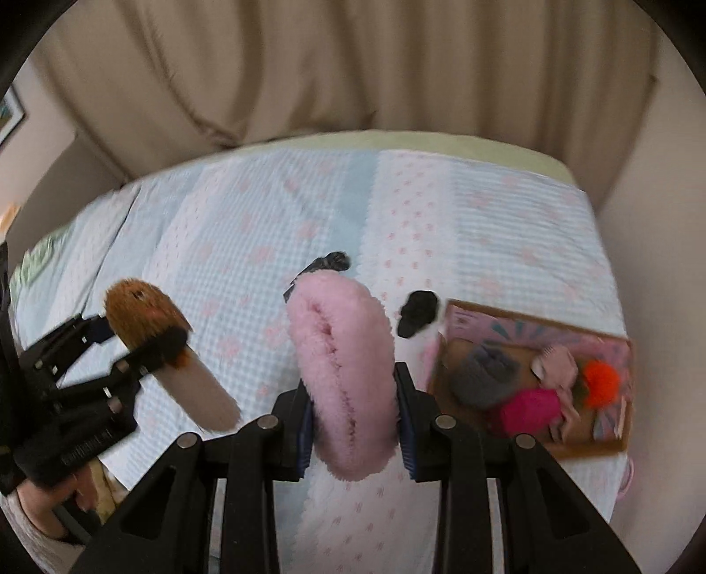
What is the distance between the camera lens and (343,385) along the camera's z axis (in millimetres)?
85

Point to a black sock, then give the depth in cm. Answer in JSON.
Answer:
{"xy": [417, 310], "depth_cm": 36.2}

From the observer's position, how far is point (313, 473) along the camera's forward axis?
312mm

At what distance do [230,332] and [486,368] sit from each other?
1.294 ft

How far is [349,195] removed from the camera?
0.52m

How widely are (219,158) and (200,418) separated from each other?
32.89 inches

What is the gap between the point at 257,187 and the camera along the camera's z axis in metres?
0.58

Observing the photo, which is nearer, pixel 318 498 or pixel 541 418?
pixel 541 418

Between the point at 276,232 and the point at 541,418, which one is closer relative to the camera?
the point at 541,418

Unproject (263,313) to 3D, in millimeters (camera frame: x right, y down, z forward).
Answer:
(-150, 20, 436)

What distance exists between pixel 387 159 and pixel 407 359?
442mm

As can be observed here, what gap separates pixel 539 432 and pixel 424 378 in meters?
0.19

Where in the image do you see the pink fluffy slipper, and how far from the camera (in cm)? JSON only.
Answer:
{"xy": [344, 375], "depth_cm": 8.5}

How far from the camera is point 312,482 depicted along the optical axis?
30.6cm

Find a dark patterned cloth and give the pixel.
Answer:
[324, 265]

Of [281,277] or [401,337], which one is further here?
[281,277]

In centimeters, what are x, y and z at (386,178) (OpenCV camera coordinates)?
(6.8, -25.8, 52.3)

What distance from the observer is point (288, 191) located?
55.4 cm

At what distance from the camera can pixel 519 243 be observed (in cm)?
40.9

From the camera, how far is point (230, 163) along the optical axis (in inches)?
26.17
